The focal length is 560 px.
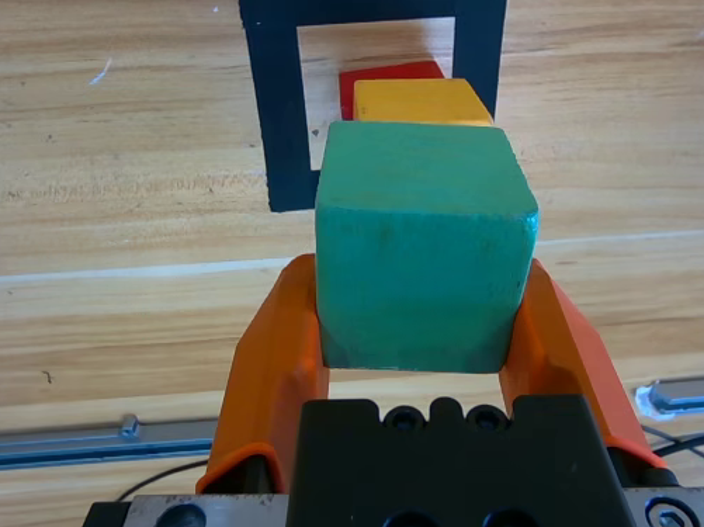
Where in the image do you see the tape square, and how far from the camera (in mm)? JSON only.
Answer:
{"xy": [292, 83], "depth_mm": 225}

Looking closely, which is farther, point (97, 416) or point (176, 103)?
point (97, 416)

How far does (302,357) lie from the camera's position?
102mm

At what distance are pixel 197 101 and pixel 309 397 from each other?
165 millimetres

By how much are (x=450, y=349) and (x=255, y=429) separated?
0.045m

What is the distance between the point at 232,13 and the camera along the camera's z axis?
0.208 metres

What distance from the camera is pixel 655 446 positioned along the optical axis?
383 millimetres

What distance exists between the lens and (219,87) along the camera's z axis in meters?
0.225

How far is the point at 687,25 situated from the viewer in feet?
0.709

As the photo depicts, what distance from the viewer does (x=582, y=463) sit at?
0.070 metres

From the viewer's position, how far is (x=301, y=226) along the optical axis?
0.265 meters

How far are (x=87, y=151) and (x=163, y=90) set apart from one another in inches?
1.77

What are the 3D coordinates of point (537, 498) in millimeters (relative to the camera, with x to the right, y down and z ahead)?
(22, 28, 66)

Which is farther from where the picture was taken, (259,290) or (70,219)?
(259,290)

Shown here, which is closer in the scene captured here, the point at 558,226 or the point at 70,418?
the point at 558,226

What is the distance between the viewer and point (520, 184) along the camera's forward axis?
0.335 feet

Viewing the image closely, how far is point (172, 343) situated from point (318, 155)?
0.138m

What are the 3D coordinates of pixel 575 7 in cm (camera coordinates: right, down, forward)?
(8.9, -10.2, 21.1)
